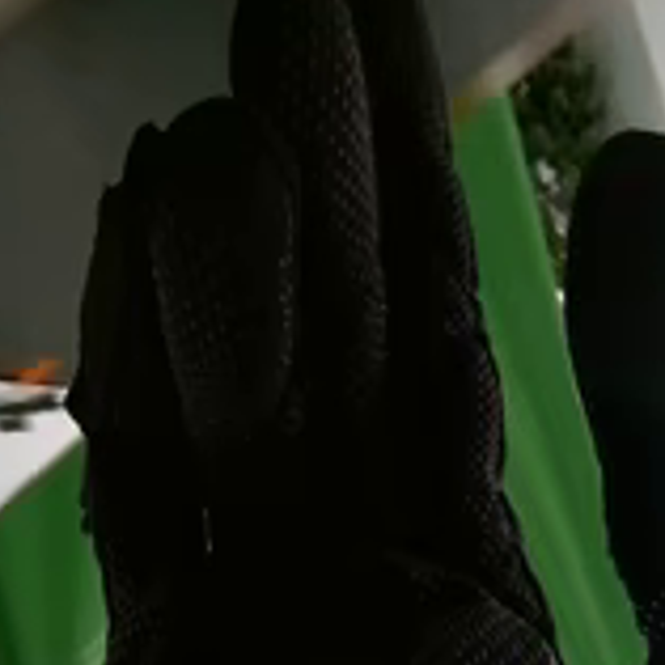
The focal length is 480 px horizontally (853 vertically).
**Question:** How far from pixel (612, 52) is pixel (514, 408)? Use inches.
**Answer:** Around 66.2 in

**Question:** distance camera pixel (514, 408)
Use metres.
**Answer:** Around 1.474 m

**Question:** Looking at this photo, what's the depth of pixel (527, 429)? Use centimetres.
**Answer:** Around 147.9 cm

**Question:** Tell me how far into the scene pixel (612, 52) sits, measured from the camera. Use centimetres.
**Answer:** Around 251.4 cm

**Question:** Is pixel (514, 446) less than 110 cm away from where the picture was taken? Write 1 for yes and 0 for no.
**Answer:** 0

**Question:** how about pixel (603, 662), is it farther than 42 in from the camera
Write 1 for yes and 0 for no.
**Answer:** 1

